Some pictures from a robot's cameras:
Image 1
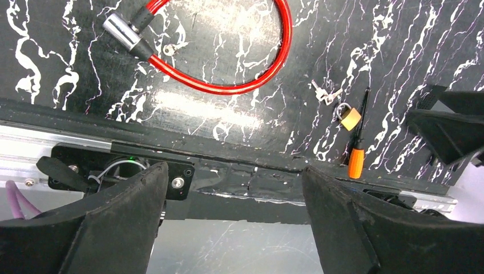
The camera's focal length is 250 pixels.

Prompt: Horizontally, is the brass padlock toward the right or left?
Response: right

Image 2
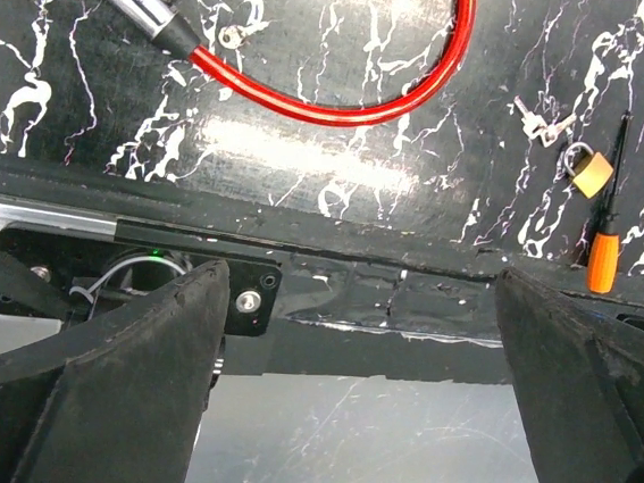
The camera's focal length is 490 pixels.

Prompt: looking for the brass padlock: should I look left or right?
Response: right

